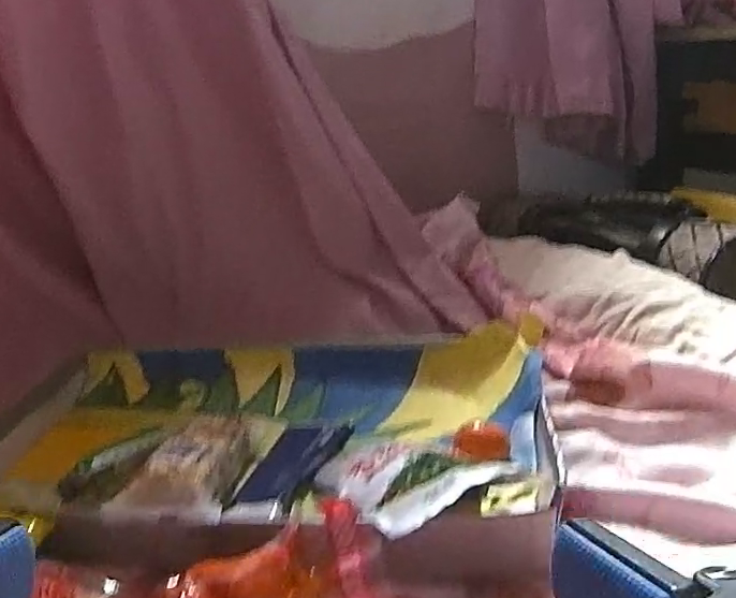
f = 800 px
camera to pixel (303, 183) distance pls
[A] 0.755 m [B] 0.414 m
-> [A]
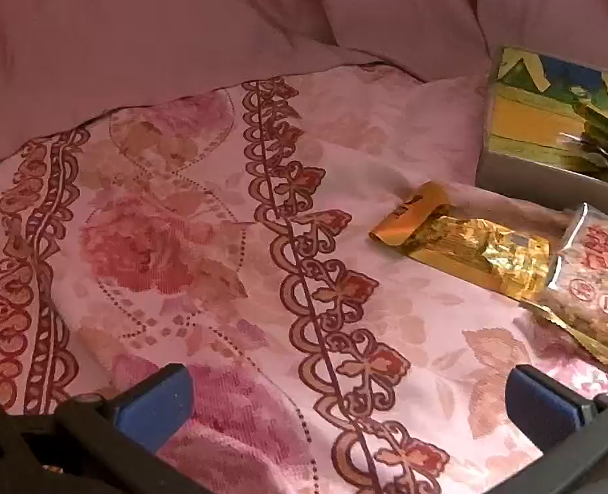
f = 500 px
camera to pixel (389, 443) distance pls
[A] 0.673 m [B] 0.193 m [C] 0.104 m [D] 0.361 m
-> [B]
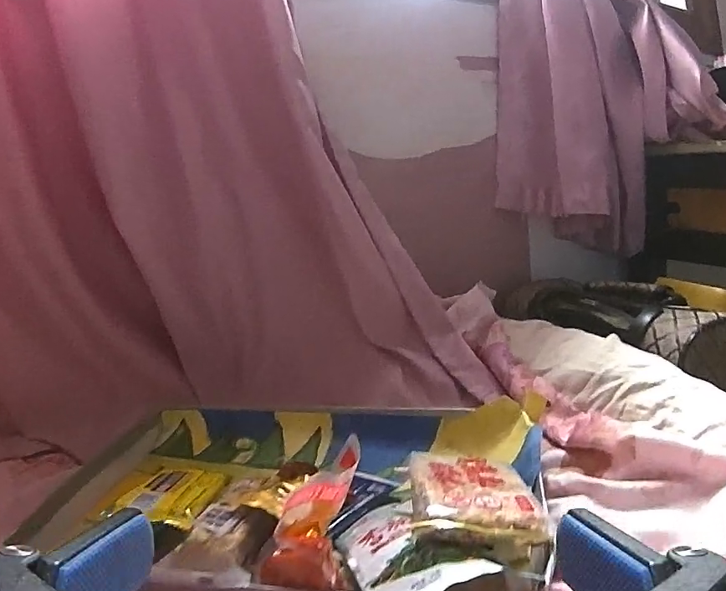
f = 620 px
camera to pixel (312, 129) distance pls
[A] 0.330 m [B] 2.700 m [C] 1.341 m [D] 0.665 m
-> [D]
